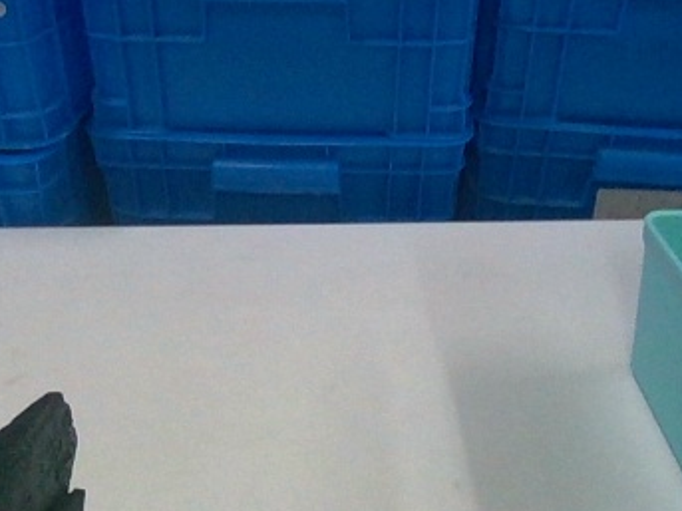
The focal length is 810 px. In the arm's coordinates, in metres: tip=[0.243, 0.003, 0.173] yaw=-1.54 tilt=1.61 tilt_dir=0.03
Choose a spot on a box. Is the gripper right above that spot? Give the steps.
Box: at (677, 342)
Going straight down, the gripper lands: below the picture
Error right in the picture ≈ 0.166 m
Error up in the picture ≈ 0.253 m
Picture right, in the arm's axes = (cos(yaw), sin(yaw)) = (cos(-1.54), sin(-1.54)) = (0.031, -1.000)
Picture up, in the arm's axes = (-sin(yaw), cos(yaw)) = (1.000, 0.031)
Move = error right × picture right + error up × picture up = 0.166 × (0.031, -1.000) + 0.253 × (1.000, 0.031) = (0.258, -0.158) m
New position = tip + move = (0.243, 0.003) + (0.258, -0.158) = (0.501, -0.155) m
Distance to move = √(0.258² + (-0.158)²) = 0.303 m
Lined up (within 0.02 m)? 0.303 ≥ 0.02, so no
